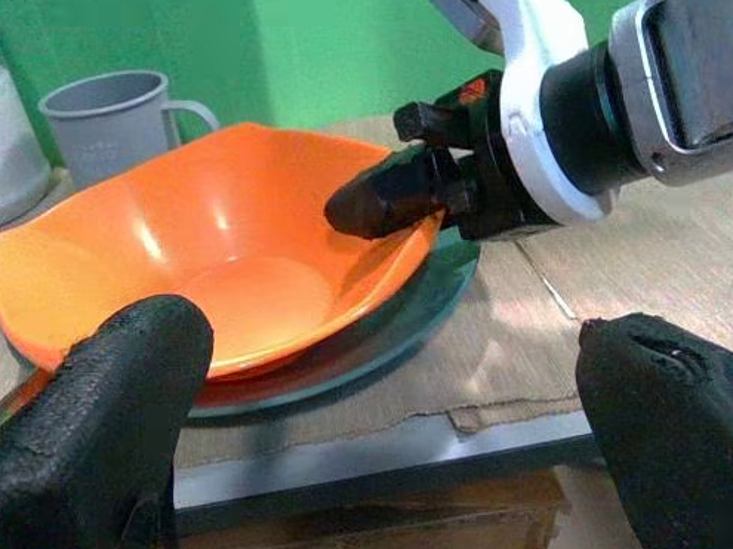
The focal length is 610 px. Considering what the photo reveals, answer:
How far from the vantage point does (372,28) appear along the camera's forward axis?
1.559ft

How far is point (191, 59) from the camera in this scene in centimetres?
46.3

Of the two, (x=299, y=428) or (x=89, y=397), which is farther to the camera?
(x=299, y=428)

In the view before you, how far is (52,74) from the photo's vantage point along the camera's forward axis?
0.449 metres

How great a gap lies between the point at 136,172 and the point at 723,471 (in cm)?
31.3

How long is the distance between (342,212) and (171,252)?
113 mm

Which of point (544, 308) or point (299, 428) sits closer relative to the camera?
point (299, 428)

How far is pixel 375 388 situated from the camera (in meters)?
0.259

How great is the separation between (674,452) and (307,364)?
0.544 ft

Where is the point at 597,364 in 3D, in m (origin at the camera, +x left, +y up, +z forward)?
(-0.036, -0.014, 0.095)

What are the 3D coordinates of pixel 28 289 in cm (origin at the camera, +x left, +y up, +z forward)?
(14.0, -0.6, 24.5)

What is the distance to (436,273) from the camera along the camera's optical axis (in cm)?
27.3

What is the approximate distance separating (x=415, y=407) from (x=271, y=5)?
0.340 m

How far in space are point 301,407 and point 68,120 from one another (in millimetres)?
243

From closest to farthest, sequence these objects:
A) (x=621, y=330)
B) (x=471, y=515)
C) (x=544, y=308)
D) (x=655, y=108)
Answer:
(x=621, y=330) → (x=655, y=108) → (x=544, y=308) → (x=471, y=515)

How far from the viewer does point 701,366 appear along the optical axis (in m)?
0.075

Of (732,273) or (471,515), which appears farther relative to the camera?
(471,515)

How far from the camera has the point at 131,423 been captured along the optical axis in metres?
0.068

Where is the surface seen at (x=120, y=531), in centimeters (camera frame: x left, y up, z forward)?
(2.8, -2.9, 6.7)

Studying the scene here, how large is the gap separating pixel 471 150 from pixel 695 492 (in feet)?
0.534

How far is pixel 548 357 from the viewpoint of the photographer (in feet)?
0.883

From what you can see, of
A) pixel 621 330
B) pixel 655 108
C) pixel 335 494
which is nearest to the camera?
pixel 621 330

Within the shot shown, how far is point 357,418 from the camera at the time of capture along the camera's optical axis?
24.7cm
